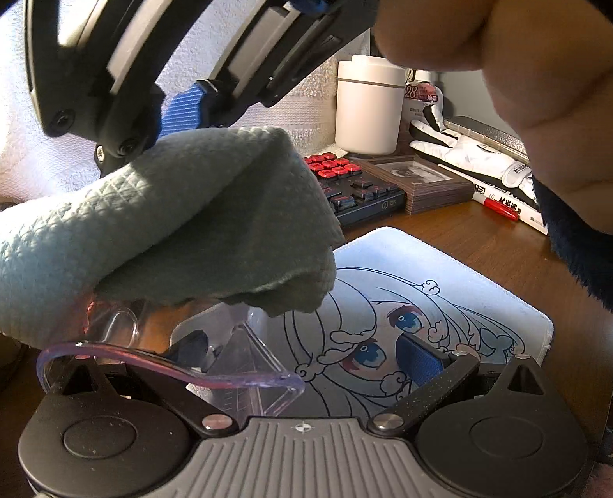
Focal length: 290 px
<question>What's the distance from my viewpoint to the spot at (375, 484)?
A: 1.8 cm
B: 3.8 cm</question>
<answer>B</answer>
<question>The spot at (432, 458) — depth?
A: 7.5 cm
B: 4.2 cm</question>
<answer>B</answer>
<question>Along the viewing direction, how far away is the spot at (196, 457)?
A: 2.4 cm
B: 4.5 cm</question>
<answer>B</answer>
<question>Where along the depth axis is the spot at (433, 454), counting from the camera?
A: 1.1 cm
B: 4.3 cm
C: 8.8 cm
D: 2.2 cm</question>
<answer>B</answer>
<question>Work out how far the spot at (399, 417) is from the camera's viewpoint.
A: 2.7 cm
B: 12.9 cm
C: 5.9 cm</question>
<answer>C</answer>
<question>Where along the depth axis is the spot at (277, 487), counting from the camera?
A: 2.2 cm
B: 3.8 cm</question>
<answer>B</answer>
<question>What is the distance between the spot at (164, 445) and the spot at (433, 454), measured point to point?
A: 5.7 cm
B: 8.3 cm
C: 3.9 cm</question>
<answer>A</answer>
